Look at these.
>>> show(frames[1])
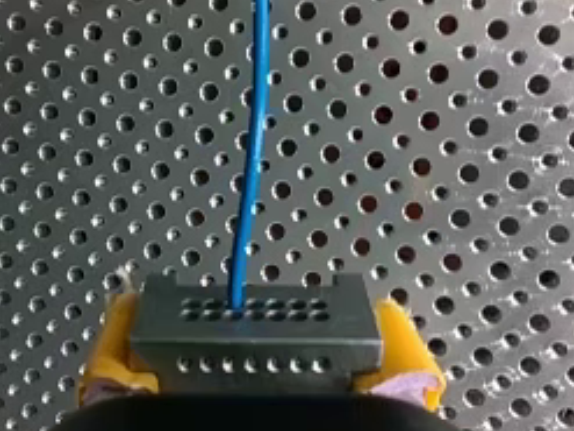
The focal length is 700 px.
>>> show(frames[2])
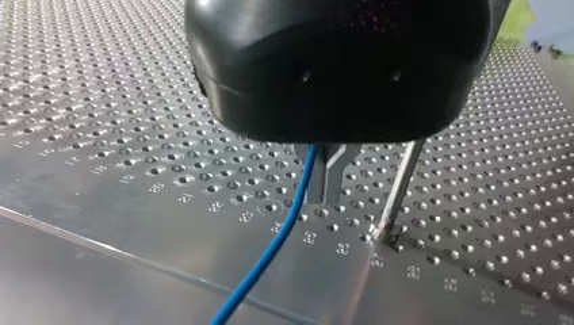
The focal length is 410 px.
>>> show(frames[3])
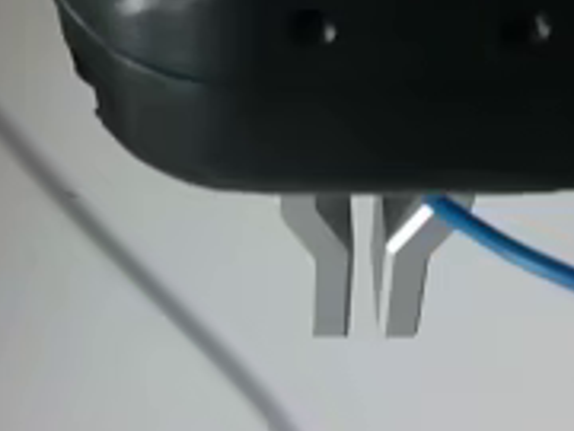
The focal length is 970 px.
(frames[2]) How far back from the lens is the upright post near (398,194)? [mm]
230

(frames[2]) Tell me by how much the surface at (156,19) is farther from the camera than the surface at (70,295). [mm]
347

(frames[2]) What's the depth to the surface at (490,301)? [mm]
218

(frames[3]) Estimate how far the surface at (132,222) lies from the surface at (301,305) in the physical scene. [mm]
104

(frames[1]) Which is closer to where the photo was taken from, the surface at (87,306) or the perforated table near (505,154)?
perforated table near (505,154)

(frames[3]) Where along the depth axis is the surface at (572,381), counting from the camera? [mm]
354

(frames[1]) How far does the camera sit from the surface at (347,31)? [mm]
308

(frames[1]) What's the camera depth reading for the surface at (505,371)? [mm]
321

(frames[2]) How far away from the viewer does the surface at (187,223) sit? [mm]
233

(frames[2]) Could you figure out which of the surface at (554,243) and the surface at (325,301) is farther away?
surface at (554,243)

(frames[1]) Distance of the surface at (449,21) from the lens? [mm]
304

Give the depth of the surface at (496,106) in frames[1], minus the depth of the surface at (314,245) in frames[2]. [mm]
69

